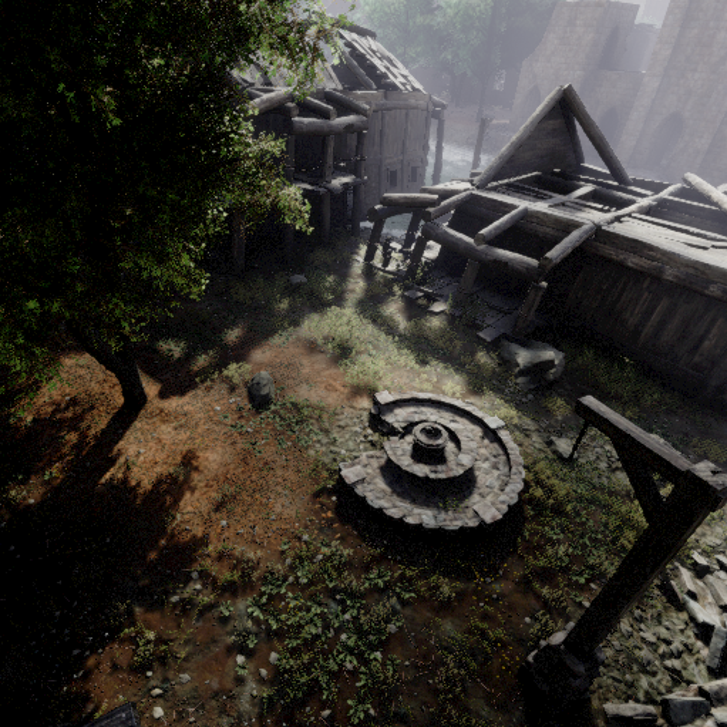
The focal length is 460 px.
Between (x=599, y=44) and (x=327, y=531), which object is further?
(x=599, y=44)

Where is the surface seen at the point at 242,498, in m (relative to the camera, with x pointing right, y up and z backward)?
(-2.51, -2.78, -9.11)

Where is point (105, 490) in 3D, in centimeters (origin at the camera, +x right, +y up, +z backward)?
(-528, -259, -886)

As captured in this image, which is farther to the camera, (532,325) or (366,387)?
(532,325)

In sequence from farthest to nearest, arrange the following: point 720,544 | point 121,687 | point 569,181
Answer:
point 569,181
point 720,544
point 121,687

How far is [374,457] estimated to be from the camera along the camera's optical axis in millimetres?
10169

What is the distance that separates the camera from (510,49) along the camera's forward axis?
46503 millimetres

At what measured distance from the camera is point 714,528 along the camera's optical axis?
33.3ft

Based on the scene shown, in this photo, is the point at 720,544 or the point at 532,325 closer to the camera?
the point at 720,544

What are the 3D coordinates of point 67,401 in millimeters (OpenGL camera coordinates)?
(-7317, -954, -10694)

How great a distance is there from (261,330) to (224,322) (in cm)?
127

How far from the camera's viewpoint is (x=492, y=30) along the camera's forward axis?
149 ft

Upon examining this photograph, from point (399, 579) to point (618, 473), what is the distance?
20.5ft

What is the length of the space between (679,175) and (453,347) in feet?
111

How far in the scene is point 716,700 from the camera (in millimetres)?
7178

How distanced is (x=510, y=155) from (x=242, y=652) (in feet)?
58.4

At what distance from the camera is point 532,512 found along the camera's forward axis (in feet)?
32.0

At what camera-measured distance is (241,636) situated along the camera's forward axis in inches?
275

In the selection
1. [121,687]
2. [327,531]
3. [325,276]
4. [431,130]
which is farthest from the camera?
[431,130]

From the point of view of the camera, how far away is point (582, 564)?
8994mm

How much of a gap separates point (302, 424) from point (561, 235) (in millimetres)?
10375

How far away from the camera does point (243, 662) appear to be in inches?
266

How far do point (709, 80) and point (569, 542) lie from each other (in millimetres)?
39865
